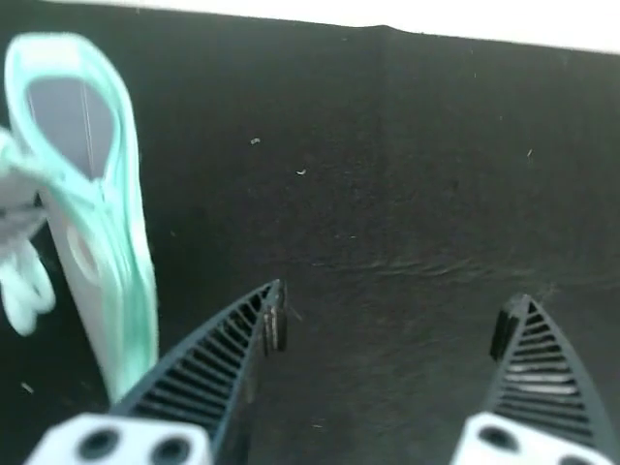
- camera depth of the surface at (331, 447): 31.0 centimetres
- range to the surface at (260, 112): 43.9 centimetres
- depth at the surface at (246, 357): 10.2 centimetres
